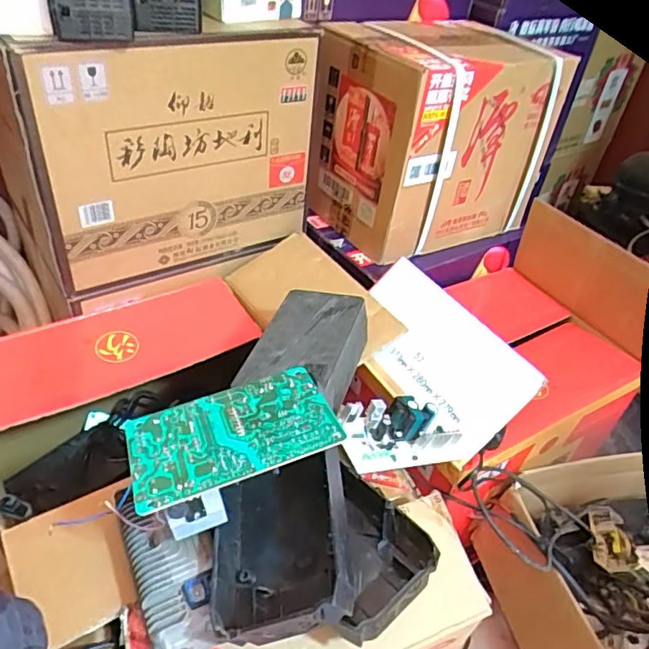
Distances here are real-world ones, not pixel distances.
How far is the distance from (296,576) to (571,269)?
0.648m

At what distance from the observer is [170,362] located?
741 millimetres

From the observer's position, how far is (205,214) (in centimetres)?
79.0

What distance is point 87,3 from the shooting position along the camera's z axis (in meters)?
0.555

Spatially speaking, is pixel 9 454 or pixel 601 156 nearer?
pixel 9 454

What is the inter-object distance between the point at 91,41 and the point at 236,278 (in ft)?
1.247

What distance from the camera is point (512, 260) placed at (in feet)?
3.169

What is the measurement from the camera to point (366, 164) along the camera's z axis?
2.642 ft

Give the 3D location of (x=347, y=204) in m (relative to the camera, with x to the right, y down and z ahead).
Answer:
(0.037, -0.188, 0.872)

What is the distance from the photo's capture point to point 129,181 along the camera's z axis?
698 millimetres

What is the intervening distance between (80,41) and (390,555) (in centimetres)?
58.7

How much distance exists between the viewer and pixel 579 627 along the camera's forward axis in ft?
1.976

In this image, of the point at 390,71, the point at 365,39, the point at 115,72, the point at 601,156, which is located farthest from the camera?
the point at 601,156

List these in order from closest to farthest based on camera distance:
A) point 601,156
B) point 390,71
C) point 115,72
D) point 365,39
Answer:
point 115,72, point 390,71, point 365,39, point 601,156

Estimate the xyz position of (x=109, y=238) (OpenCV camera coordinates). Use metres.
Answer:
(-0.283, -0.113, 0.729)

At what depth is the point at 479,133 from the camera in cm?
78.6

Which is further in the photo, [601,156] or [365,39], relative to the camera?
[601,156]

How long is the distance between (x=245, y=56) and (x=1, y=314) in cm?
70.8

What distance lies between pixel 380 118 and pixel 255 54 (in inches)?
7.08

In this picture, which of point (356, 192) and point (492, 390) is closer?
point (492, 390)

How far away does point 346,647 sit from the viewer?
18.27 inches

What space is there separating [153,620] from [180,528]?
0.070m

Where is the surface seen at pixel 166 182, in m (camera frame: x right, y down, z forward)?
(-0.208, -0.186, 0.730)
